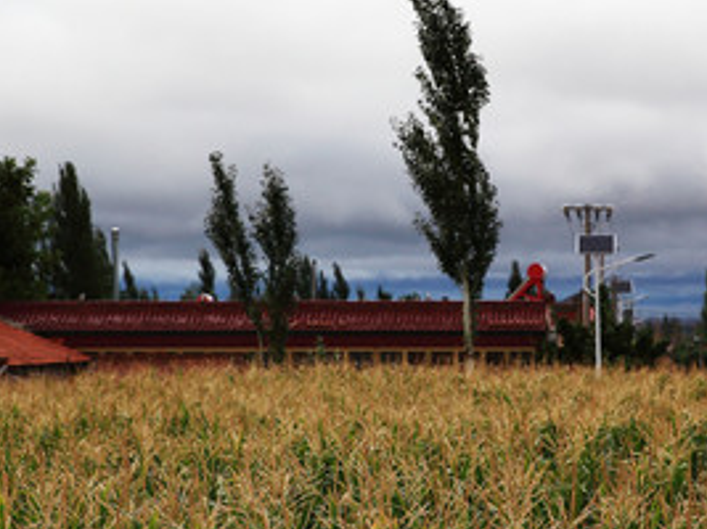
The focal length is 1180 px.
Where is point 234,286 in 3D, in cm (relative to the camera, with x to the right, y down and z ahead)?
(-547, 107, 5507)

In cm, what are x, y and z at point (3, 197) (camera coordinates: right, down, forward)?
(-1743, -333, 6075)

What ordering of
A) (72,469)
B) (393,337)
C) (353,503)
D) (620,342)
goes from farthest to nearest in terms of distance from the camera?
(393,337) → (620,342) → (72,469) → (353,503)

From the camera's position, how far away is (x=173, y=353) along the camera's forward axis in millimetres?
54047

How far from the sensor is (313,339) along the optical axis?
174 ft

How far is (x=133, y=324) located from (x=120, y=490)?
44.7 m

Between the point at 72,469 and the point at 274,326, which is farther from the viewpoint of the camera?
the point at 274,326

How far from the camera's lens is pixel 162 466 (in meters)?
12.2

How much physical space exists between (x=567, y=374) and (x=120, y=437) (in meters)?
16.2

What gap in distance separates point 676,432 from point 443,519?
7217 mm

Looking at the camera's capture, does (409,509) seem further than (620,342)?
No

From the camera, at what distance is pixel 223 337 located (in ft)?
180

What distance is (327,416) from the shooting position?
16.9 meters

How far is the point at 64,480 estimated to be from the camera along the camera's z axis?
9.95 metres

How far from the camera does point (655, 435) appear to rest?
45.6 feet

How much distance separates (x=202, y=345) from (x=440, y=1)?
2000 centimetres

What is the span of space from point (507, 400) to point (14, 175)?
45.1 metres

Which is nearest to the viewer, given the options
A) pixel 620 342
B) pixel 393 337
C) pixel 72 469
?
pixel 72 469

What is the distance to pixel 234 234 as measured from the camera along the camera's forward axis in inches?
2190

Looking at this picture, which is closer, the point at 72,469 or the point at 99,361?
the point at 72,469

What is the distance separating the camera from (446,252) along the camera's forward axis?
4403 cm

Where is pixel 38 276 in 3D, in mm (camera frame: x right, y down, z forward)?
(-16424, 673, 63150)

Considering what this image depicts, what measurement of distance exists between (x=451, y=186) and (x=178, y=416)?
2617 cm
